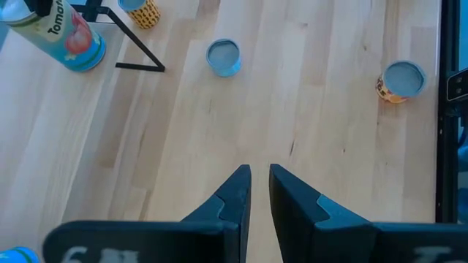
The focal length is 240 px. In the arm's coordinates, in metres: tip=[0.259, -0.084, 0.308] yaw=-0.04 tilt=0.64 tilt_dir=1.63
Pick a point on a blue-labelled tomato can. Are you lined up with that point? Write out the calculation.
Blue-labelled tomato can: pixel (44, 20)
Going straight down, the gripper lands at: (256, 196)
Error right in the image: about -0.224 m
Error up in the image: about 0.178 m
Image right, in the arm's axes = (cos(yaw), sin(yaw)) = (cos(-0.04), sin(-0.04)) = (0.999, -0.040)
Image up, in the arm's axes = (-sin(yaw), cos(yaw)) = (0.040, 0.999)
Move = error right * image right + error up * image up = -0.224 * (0.999, -0.040) + 0.178 * (0.040, 0.999) = (-0.217, 0.187) m
New position = tip + move = (0.259, -0.084) + (-0.217, 0.187) = (0.042, 0.103) m
Distance to move = sqrt((-0.217)^2 + 0.187^2) = 0.286 m
Lined up (within 0.02 m)? 0.286 >= 0.02, so no
